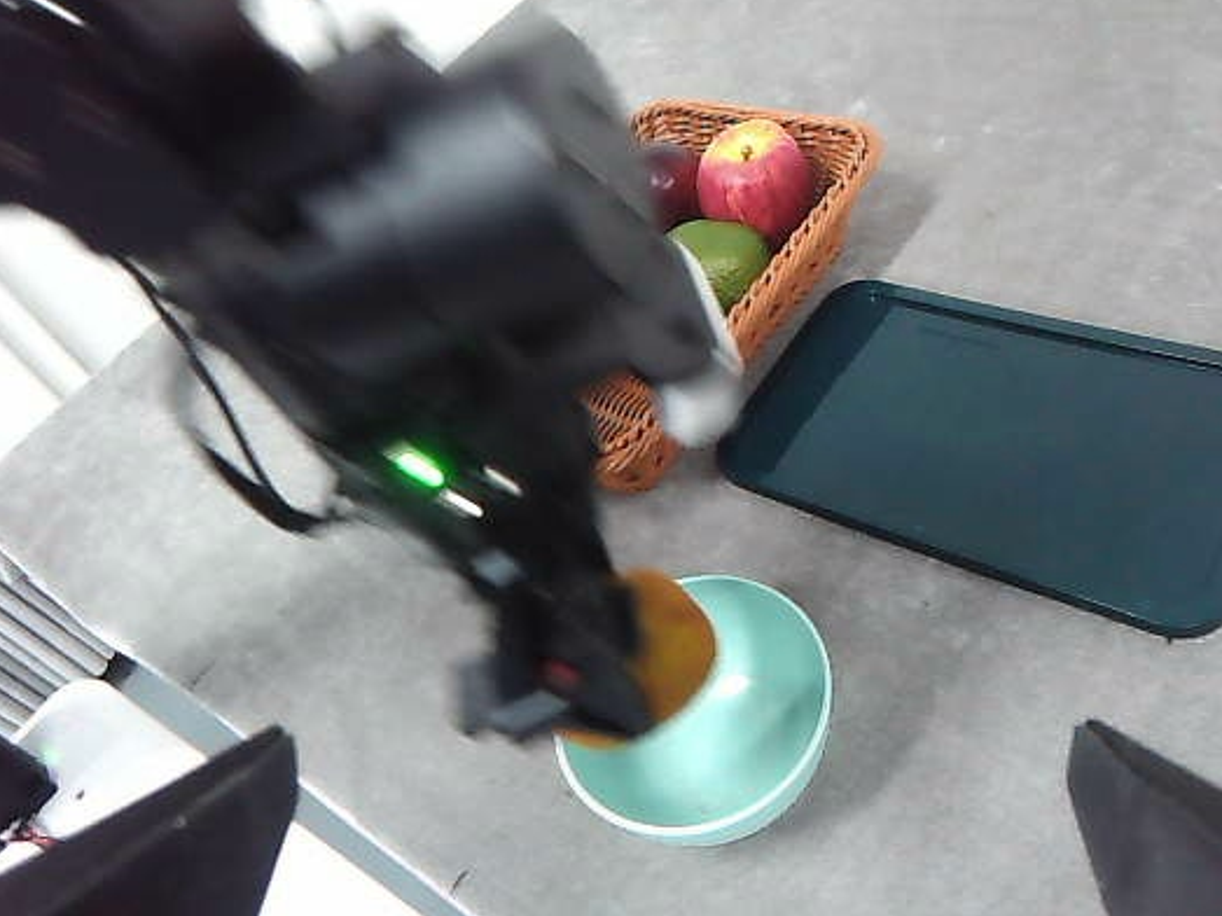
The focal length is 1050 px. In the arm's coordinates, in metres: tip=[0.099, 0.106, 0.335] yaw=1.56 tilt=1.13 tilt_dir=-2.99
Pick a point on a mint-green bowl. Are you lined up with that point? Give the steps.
Mint-green bowl: at (706, 776)
Going straight down, the gripper lands: below the picture
Offset right in the picture ≈ -0.088 m
Offset up in the picture ≈ 0.161 m
Picture right, in the arm's axes = (cos(yaw), sin(yaw)) = (cos(1.56), sin(1.56)) = (0.011, 1.000)
Picture up, in the arm's axes = (-sin(yaw), cos(yaw)) = (-1.000, 0.011)
Move = offset right * picture right + offset up * picture up = -0.088 * (0.011, 1.000) + 0.161 * (-1.000, 0.011) = (-0.162, -0.086) m
New position = tip + move = (0.099, 0.106) + (-0.162, -0.086) = (-0.063, 0.020) m
Length of the move = sqrt((-0.162)^2 + (-0.086)^2) = 0.183 m
Lined up (within 0.02 m)? 0.183 >= 0.02, so no
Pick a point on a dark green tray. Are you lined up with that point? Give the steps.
Dark green tray: at (1101, 470)
Going straight down, the gripper lands: below the picture
Offset right in the picture ≈ 0.112 m
Offset up in the picture ≈ 0.294 m
Picture right, in the arm's axes = (cos(yaw), sin(yaw)) = (cos(1.56), sin(1.56)) = (0.011, 1.000)
Picture up, in the arm's axes = (-sin(yaw), cos(yaw)) = (-1.000, 0.011)
Move = offset right * picture right + offset up * picture up = 0.112 * (0.011, 1.000) + 0.294 * (-1.000, 0.011) = (-0.293, 0.115) m
New position = tip + move = (0.099, 0.106) + (-0.293, 0.115) = (-0.194, 0.221) m
Length of the move = sqrt((-0.293)^2 + 0.115^2) = 0.315 m
Lined up (within 0.02 m)? 0.315 >= 0.02, so no
